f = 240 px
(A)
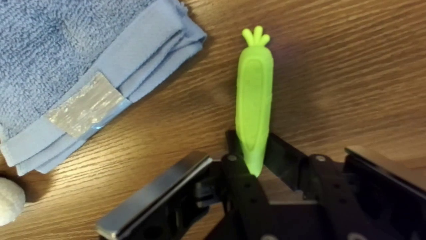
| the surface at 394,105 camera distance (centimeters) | 14.3 |
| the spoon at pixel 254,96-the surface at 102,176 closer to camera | spoon at pixel 254,96 |
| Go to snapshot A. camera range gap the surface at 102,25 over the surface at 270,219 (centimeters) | 6.3 |
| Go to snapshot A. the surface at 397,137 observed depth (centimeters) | 14.9 |
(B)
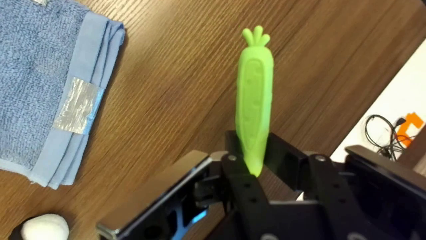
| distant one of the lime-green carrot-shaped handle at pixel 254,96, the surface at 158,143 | surface at 158,143 |
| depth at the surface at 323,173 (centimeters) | 10.2 |
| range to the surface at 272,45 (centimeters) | 26.5 |
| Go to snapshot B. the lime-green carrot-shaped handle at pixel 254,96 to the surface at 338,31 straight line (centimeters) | 19.8 |
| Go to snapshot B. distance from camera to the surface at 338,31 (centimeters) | 27.8 |
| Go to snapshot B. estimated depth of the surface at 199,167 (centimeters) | 11.7 |
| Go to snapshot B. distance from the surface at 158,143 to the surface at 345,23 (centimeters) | 24.8 |
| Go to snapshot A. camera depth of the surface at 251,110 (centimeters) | 14.3 |
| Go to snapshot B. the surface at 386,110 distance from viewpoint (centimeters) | 30.8 |
